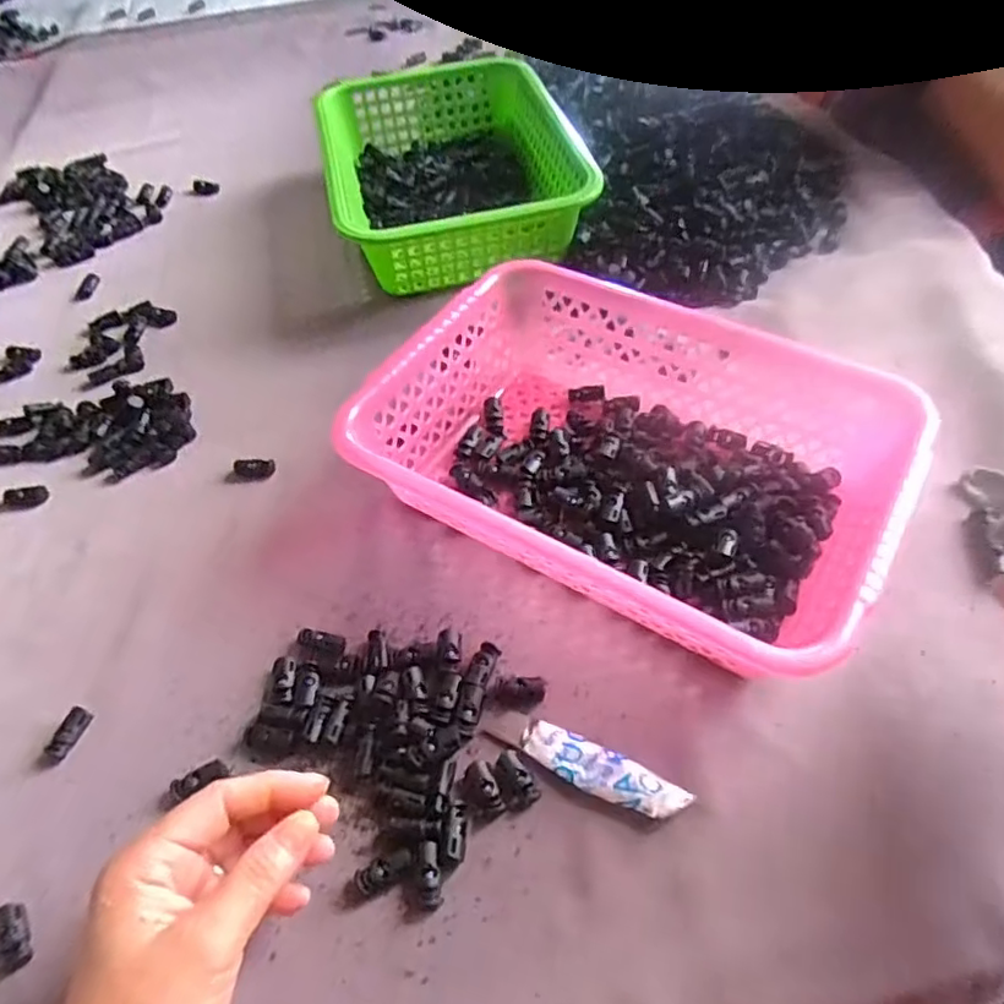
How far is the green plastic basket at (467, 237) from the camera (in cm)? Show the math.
Endpoints: (329, 218), (600, 169)
Real size ≈ 26.7 cm
Size in pixels = √((600 − 329)² + (218 − 169)²) = 275 px
Focal length ≈ 710 px
Distance = focal length × real size ÷ size in pixels = 710 × 26.7 ÷ 275 = 68.9 cm
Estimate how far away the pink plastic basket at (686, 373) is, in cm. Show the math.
Endpoints: (395, 350), (881, 593)
Real size ≈ 34.5 cm
Size in pixels = √((881 − 395)² + (593 − 350)²) = 543 px
Distance = focal length × real size ÷ size in pixels = 710 × 34.5 ÷ 543 = 45.1 cm
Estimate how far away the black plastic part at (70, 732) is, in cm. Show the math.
Endpoints: (85, 708), (47, 764)
Real size ≈ 3.7 cm
Size in pixels = √((85 − 47)² + (764 − 708)²) = 68 px
Distance = focal length × real size ÷ size in pixels = 710 × 3.7 ÷ 68 = 38.6 cm
